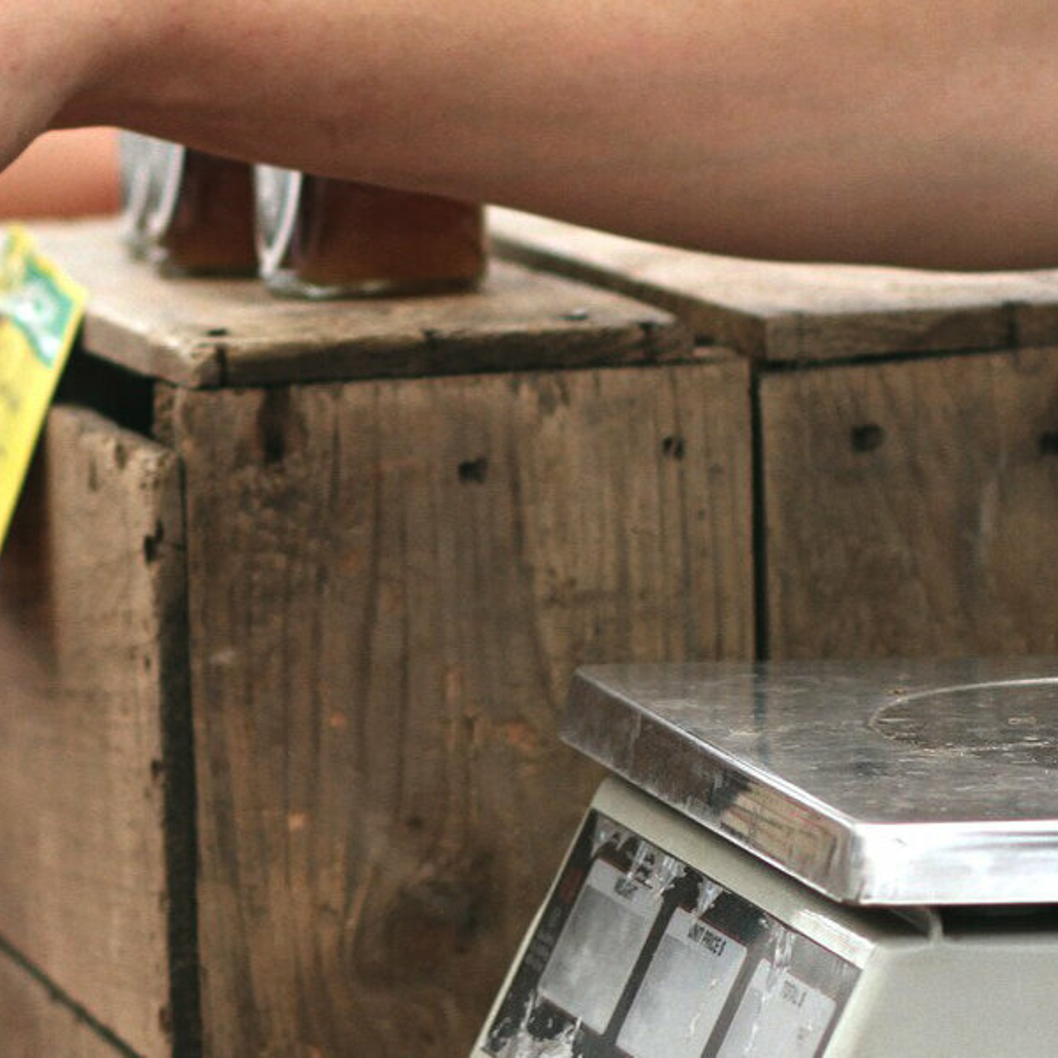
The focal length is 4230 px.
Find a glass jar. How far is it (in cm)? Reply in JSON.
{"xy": [366, 239], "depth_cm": 128.9}
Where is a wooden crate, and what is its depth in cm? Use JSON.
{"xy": [1000, 453], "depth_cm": 124.8}
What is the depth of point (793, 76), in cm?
120.9
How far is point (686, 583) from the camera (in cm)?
123.3
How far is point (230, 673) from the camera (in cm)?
120.2
